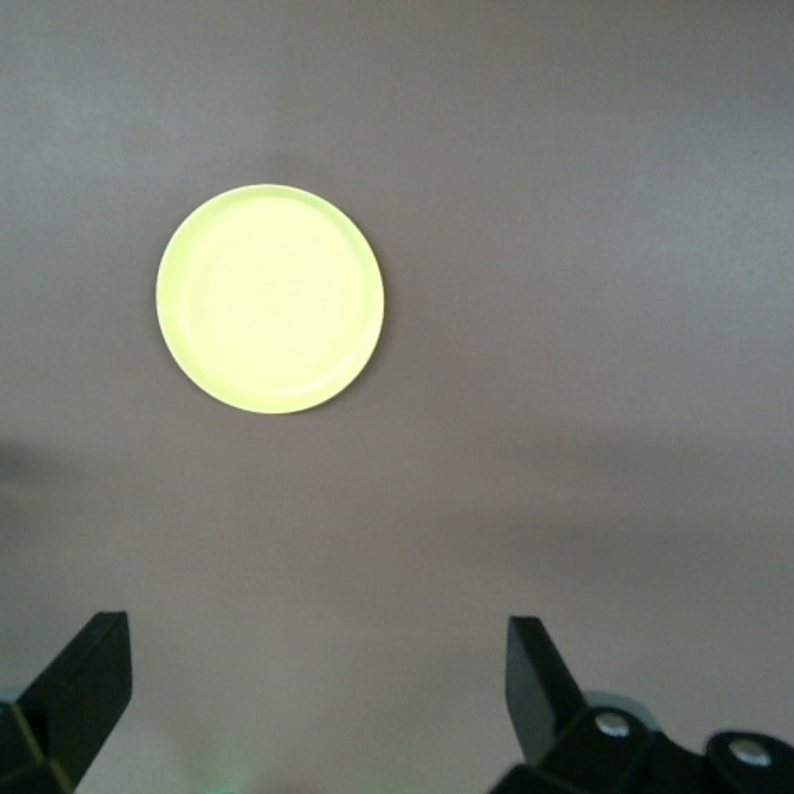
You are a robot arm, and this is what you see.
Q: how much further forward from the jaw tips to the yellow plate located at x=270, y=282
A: 0.384 m
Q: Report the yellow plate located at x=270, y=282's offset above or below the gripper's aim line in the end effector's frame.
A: 0.114 m up
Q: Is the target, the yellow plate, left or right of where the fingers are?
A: Left
